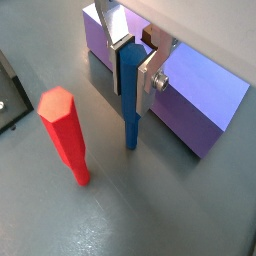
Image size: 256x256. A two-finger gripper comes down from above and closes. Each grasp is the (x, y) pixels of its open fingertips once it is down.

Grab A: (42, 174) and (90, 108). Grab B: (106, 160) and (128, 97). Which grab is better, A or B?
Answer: A

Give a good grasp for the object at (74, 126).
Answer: [[39, 153], [93, 121]]

